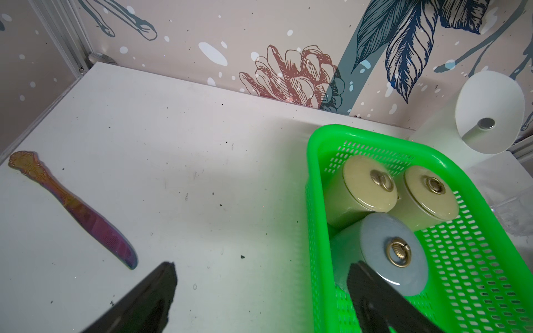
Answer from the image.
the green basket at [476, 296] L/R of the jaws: Right.
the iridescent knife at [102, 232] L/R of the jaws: Left.
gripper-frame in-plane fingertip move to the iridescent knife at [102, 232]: Left: 7.7 inches, down: 3.4 inches.
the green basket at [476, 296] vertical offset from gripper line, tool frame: Down: 6.2 inches.
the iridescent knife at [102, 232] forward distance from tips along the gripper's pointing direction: 4.1 inches.
